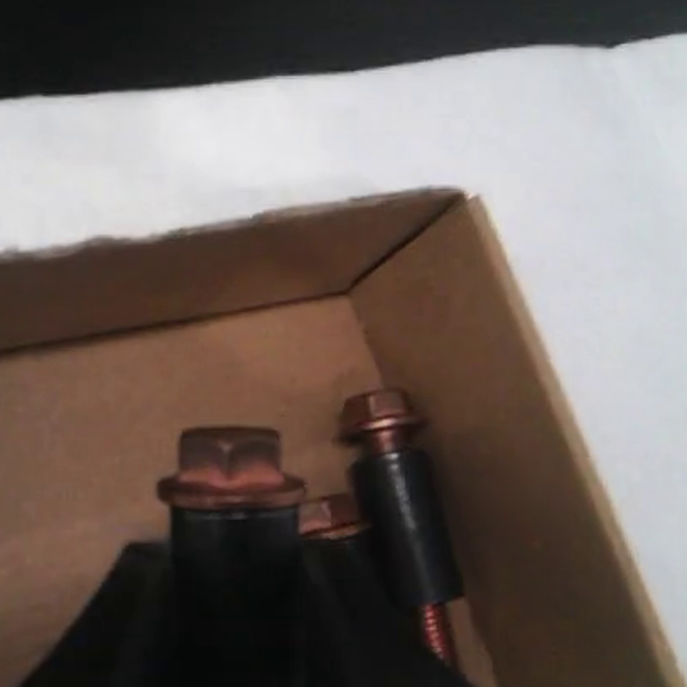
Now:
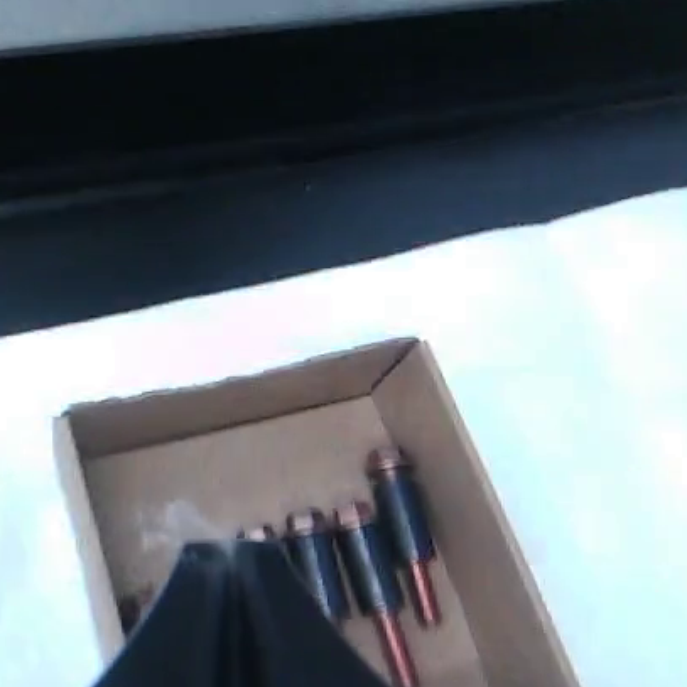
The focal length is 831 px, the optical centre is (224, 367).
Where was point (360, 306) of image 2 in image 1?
[338, 128]
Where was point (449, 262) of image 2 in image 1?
[485, 66]
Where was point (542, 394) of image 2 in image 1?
[619, 301]
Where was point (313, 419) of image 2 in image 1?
[247, 331]
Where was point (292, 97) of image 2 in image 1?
out of view
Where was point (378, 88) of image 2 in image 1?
out of view
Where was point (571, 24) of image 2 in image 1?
out of view
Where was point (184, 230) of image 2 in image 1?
out of view
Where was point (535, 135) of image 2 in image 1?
out of view
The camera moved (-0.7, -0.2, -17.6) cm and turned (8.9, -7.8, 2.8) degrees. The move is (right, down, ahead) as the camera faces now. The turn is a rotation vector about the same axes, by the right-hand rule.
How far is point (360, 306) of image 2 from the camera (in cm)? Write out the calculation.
Match in image 1: (338, 128)
Lens distortion: small
Without the rotation = (338, 128) rotated by (-8.9, 7.8, -2.8) degrees = (442, 250)
Disparity in x = 442 − 360 = 82 px
Pixels from centre = 442 − 224 = 218 px
Depth = (focal length × move right − pixels from centre × move ahead) ÷ disparity = (831 × (-0.7) − 218 × (-17.6)) ÷ 82 = (-581.7 − (-3836.8)) ÷ 82 = 3255.1 ÷ 82 = 39.7 cm
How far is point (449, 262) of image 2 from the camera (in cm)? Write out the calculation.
Match in image 1: (485, 66)
Lens distortion: small
Without the rotation = (485, 66) rotated by (-8.9, 7.8, -2.8) degrees = (588, 179)
Disparity in x = 588 − 449 = 139 px
Pixels from centre = 588 − 224 = 364 px
Depth = (focal length × move right − pixels from centre × move ahead) ÷ disparity = (831 × (-0.7) − 364 × (-17.6)) ÷ 139 = (-581.7 − (-6406.4)) ÷ 139 = 5824.7 ÷ 139 = 41.9 cm
